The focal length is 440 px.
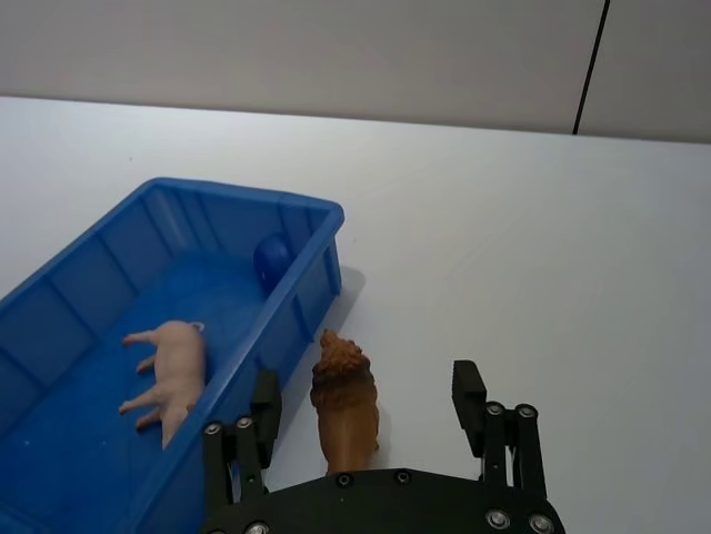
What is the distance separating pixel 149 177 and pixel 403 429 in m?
0.419

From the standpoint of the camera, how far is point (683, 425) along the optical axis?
0.242 m

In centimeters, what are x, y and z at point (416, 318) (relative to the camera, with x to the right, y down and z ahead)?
(4.5, 3.7, 31.7)

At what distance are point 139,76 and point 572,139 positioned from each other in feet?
1.949

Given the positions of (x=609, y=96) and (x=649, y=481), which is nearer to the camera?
(x=649, y=481)

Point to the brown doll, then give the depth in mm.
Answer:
(342, 398), 211 mm

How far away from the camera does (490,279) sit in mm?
336

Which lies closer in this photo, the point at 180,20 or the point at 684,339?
the point at 684,339

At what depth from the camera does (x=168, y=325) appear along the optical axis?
0.961 feet

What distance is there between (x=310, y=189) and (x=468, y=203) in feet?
0.523

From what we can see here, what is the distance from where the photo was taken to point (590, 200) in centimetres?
38.9

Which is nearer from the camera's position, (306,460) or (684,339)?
(306,460)

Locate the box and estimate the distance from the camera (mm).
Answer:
(246, 193), 329 mm

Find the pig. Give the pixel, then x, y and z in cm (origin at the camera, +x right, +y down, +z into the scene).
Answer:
(170, 368), at (-11.3, 6.2, 26.8)

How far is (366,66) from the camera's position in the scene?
20.03 inches

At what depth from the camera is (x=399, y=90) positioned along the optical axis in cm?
51.6

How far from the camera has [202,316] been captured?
338 mm

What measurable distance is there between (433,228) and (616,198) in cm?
16.6

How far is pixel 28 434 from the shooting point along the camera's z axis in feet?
0.908

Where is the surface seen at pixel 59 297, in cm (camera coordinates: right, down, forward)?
(-20.1, 2.0, 29.7)
